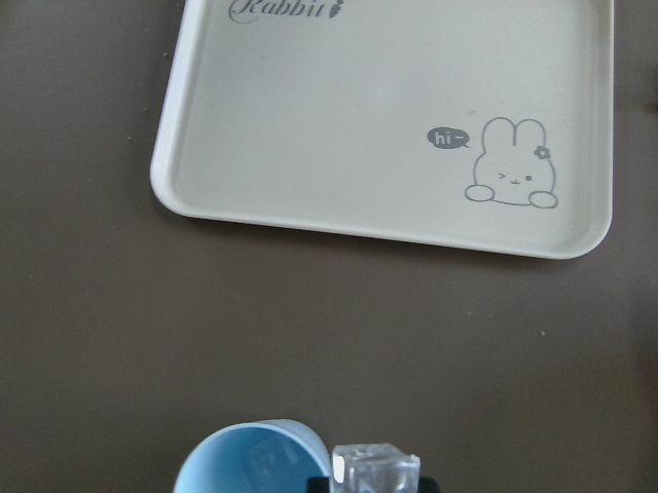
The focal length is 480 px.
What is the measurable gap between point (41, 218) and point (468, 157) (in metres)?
0.308

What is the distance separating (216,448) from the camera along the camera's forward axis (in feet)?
0.806

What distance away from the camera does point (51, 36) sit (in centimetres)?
37.7

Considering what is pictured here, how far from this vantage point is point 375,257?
0.319m

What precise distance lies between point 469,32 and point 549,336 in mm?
221

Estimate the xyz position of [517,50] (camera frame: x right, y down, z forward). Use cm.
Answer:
(13.4, -13.9, 33.9)

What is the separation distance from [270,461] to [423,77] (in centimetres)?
27.8

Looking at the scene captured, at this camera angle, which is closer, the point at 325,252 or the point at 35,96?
the point at 325,252

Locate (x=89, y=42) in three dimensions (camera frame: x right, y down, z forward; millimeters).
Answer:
(-189, -160, 373)

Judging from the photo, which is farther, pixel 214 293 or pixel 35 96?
pixel 35 96

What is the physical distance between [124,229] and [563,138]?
12.26 inches

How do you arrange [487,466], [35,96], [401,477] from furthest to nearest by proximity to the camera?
1. [35,96]
2. [487,466]
3. [401,477]

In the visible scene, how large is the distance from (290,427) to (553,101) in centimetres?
27.5

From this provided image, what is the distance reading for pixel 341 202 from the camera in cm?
32.8

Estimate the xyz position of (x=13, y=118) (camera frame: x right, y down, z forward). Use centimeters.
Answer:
(-24.4, -9.7, 36.5)

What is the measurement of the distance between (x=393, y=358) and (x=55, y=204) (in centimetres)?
26.5

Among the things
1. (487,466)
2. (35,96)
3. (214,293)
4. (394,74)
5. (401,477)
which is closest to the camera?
(401,477)

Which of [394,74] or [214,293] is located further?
[394,74]

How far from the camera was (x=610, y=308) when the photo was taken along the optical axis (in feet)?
0.983

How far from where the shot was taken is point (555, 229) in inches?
12.24

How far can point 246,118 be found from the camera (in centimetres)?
34.7

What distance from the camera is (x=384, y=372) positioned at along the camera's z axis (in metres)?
0.303

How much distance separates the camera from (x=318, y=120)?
342 mm
